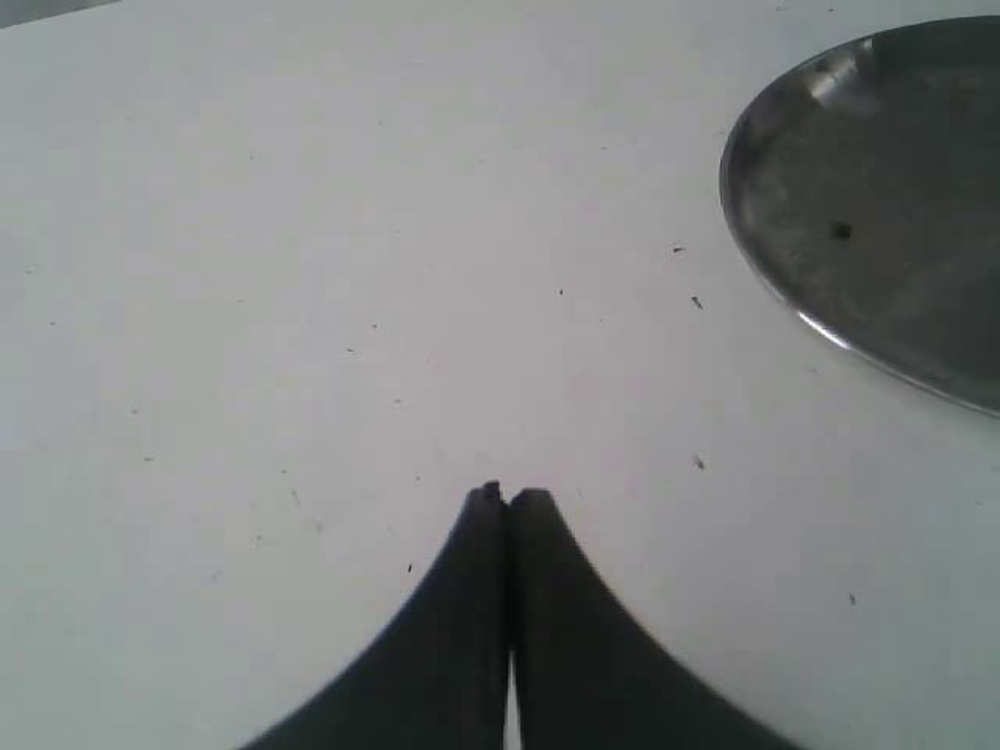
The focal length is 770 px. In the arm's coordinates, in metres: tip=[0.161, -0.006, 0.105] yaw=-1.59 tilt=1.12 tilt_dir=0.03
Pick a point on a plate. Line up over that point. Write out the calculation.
Plate: pixel (891, 157)
Spot straight below the gripper: below the image
Gap right in the image ≈ 0.157 m
Gap up in the image ≈ 0.226 m
Image right, in the arm's axes = (cos(yaw), sin(yaw)) = (cos(-1.59), sin(-1.59)) = (-0.019, -1.000)
Image up, in the arm's axes = (-sin(yaw), cos(yaw)) = (1.000, -0.019)
Move = gap right · image right + gap up · image up = 0.157 · (-0.019, -1.000) + 0.226 · (1.000, -0.019) = (0.223, -0.161) m
Goal = tip + move = (0.161, -0.006) + (0.223, -0.161) = (0.384, -0.167) m
Length of the move = √(0.223² + (-0.161)²) = 0.275 m
Lined up before moving (within 0.02 m)? 0.275 ≥ 0.02, so no
